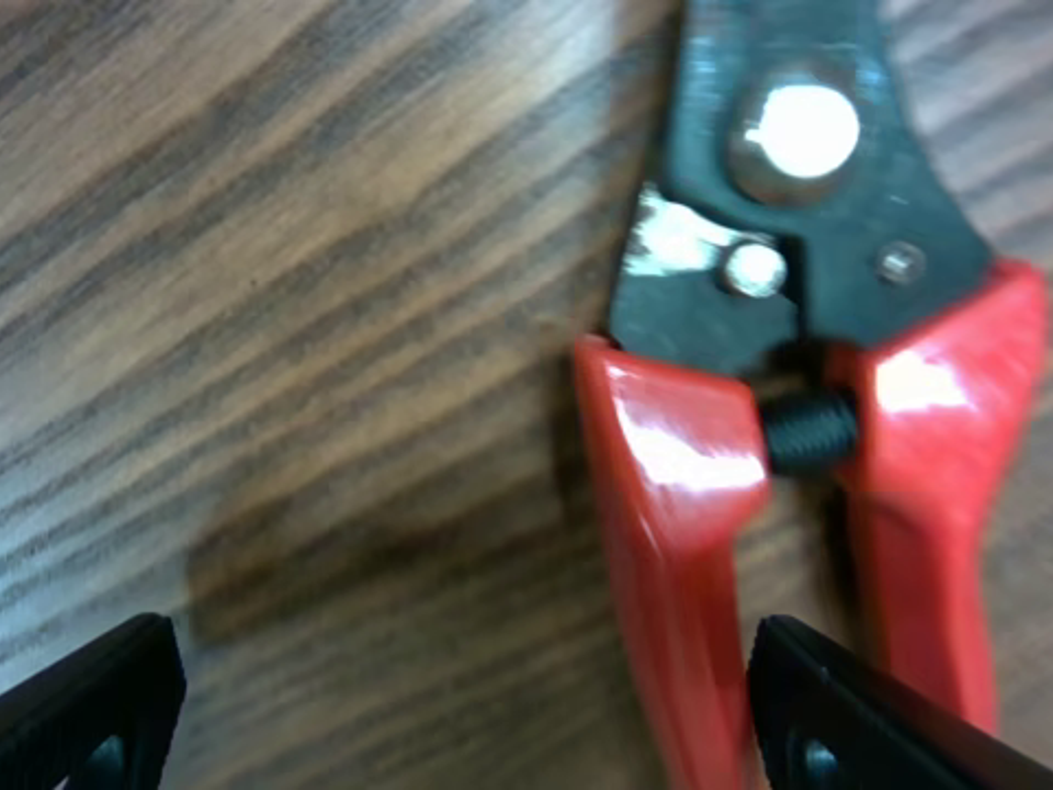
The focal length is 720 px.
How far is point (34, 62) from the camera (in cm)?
7.6
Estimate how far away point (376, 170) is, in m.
0.08
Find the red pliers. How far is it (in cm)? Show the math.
Location: (808, 244)
Opposite edges: (580, 393), (1034, 393)
Size in pixels = 1034 - 580 = 454 px
Real size: about 5.1 cm
Depth = focal length * real size / size in pixels = 720 * 5.1 / 454 = 8.1 cm
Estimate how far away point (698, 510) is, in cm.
8.3
